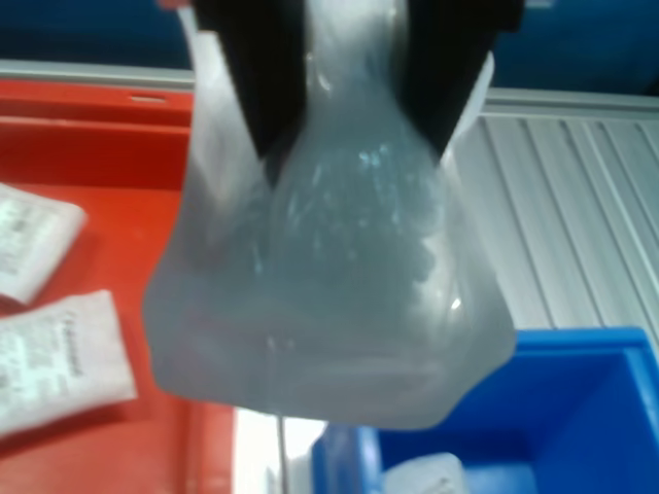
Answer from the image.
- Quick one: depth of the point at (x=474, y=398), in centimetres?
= 33.3
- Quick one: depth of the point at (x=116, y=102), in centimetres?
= 39.3
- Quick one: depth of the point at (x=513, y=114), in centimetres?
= 56.4
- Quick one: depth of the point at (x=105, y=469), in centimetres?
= 34.0
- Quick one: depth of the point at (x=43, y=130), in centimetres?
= 39.7
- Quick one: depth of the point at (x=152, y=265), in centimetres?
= 41.4
